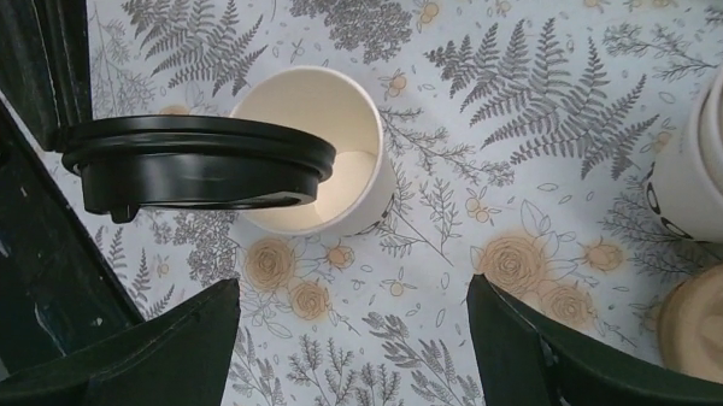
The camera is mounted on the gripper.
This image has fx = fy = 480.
Question: Which way, closer to the camera or farther from it, must the black lid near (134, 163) be carried to arrive at the paper cup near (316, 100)?
Answer: farther

Question: The black lid won't move. To reach it, does the paper cup go up or down in the image?
Answer: down

Question: Which lateral side of the fingertips, as seen in the photo, is the black lid on?
Answer: left

Question: To reach the paper cup, does the black lid need to go left or right, judging by the image?
Answer: right

